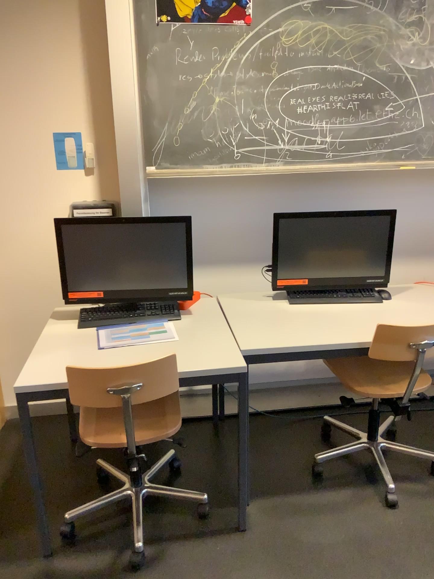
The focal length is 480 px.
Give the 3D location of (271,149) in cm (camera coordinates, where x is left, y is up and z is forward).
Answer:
(-26, 64, 231)

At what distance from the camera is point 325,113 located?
229cm

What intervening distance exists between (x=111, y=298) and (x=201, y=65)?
3.69 ft

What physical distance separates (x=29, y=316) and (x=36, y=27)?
144 centimetres

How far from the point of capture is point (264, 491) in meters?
2.14

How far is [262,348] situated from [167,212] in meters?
1.03

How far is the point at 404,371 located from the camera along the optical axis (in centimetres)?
217

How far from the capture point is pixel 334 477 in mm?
2184

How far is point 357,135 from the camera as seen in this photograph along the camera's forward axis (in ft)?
7.66

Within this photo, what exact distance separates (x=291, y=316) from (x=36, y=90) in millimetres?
1626

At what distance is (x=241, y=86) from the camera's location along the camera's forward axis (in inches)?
86.8

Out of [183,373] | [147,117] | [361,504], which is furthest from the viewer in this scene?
[147,117]

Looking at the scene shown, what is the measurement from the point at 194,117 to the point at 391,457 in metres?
1.84

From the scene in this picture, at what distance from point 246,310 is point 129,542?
1.08 metres

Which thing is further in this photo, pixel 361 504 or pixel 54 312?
pixel 54 312

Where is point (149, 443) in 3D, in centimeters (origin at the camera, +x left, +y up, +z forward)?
(28, -68, 204)

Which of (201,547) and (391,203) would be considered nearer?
(201,547)

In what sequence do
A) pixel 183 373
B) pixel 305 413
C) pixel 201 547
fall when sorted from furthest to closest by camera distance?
pixel 305 413, pixel 201 547, pixel 183 373

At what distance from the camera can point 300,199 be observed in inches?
104

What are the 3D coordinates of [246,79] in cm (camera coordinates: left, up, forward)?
(-14, 93, 220)

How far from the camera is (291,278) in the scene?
2.38m

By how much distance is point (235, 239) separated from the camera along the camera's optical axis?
266 cm

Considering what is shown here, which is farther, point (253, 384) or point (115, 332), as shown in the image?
point (253, 384)
